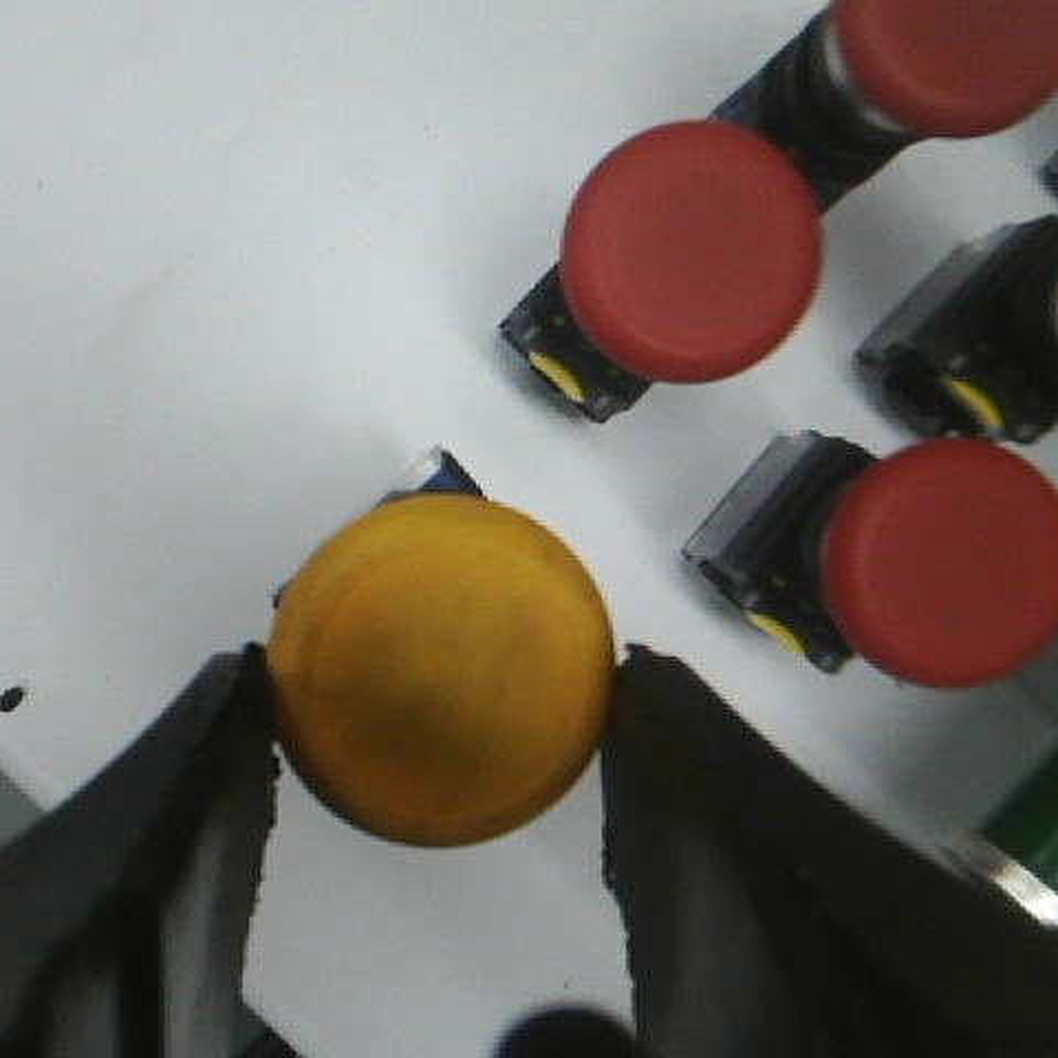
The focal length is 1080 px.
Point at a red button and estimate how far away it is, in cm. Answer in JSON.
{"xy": [693, 236], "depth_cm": 16.0}
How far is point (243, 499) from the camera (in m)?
0.231
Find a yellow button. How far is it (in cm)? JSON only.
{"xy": [444, 633], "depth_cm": 11.7}
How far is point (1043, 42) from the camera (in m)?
0.161
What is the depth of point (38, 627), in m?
0.228
